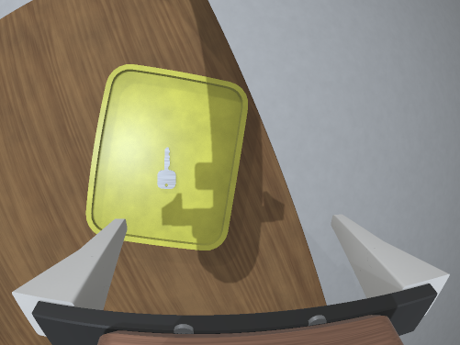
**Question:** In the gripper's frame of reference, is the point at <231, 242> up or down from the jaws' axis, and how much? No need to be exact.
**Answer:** 17 cm down

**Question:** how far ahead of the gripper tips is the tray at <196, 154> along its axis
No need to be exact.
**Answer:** approx. 24 cm

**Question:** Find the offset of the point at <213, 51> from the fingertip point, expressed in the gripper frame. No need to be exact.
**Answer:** 0 cm to the left; 9 cm up; 30 cm forward

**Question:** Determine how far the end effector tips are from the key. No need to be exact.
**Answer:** approx. 24 cm

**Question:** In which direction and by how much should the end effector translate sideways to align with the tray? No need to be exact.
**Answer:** 3 cm to the left

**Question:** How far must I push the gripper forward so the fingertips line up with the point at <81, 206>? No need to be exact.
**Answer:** approx. 20 cm

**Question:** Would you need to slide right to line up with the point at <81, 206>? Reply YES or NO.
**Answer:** NO

